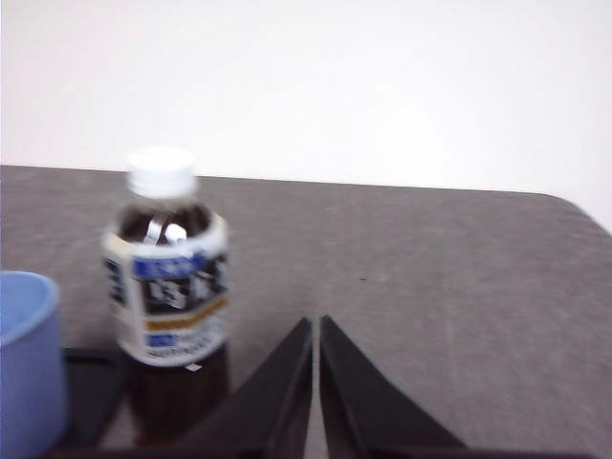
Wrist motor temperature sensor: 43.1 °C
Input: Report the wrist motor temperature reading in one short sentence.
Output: The wrist motor temperature is 43.1 °C.
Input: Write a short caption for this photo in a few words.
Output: Bottle and blue container on a table
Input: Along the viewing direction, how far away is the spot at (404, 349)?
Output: about 39.1 centimetres
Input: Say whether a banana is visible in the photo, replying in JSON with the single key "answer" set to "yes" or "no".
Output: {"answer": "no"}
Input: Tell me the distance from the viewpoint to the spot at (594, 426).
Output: about 32.8 centimetres
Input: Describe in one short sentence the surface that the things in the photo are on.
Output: They are on a plain greyish-brown tabletop in front of a pale background.
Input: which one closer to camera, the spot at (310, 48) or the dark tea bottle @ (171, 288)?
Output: the dark tea bottle @ (171, 288)
